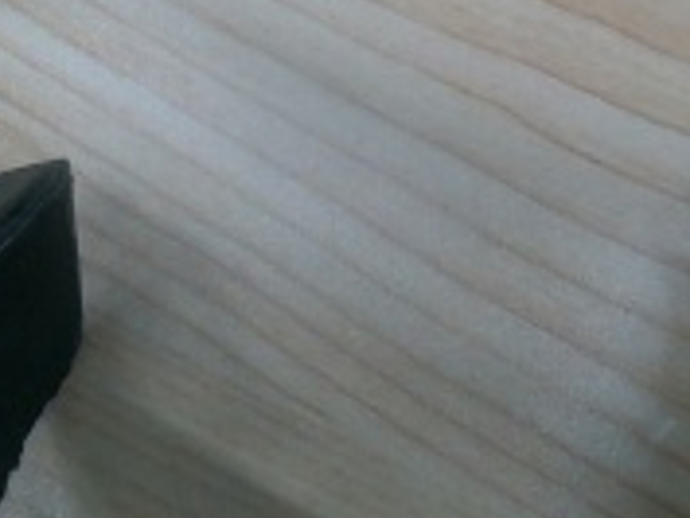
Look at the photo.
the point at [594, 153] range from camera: 116mm
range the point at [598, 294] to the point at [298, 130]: 46mm
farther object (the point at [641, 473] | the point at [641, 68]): the point at [641, 68]
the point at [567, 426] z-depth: 99mm
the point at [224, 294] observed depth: 108mm
